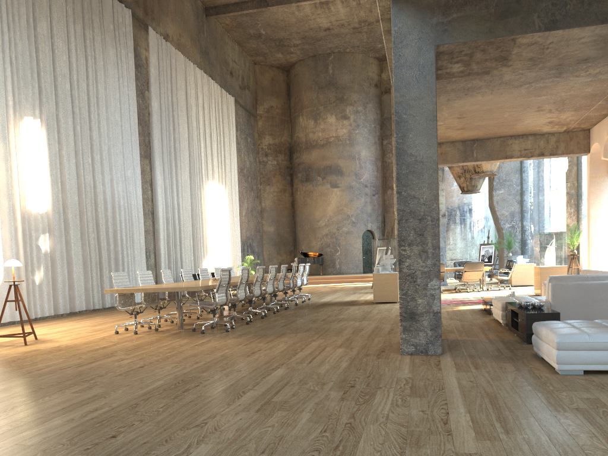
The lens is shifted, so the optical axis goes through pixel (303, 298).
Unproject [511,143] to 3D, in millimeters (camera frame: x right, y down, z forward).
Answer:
(4952, -3689, 12451)

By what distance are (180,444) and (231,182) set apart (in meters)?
21.1

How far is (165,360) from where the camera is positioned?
19.8 feet

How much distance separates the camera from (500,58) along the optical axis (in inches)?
231

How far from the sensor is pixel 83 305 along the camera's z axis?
509 inches

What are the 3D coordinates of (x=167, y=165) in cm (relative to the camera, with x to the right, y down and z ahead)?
(-455, -445, 1744)

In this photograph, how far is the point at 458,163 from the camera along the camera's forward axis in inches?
502

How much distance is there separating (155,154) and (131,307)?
9.62 meters

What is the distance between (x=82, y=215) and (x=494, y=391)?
459 inches

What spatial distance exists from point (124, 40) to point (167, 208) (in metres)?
5.04

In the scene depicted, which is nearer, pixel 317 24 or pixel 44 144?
pixel 44 144

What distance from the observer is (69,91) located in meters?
12.6

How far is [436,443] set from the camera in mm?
2988

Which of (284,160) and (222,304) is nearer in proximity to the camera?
(222,304)

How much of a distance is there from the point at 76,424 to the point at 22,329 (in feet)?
16.2

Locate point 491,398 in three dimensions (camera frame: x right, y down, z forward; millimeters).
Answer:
(1394, 741, 3882)

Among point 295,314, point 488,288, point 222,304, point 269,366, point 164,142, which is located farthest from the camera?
point 164,142

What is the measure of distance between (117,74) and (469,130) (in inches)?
385

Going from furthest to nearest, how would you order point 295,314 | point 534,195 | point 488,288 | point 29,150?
1. point 534,195
2. point 488,288
3. point 29,150
4. point 295,314

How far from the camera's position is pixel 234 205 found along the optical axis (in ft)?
77.2

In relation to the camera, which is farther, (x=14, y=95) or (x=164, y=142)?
(x=164, y=142)

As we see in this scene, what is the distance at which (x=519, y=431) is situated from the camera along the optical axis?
3132 millimetres

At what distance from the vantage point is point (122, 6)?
14963 millimetres
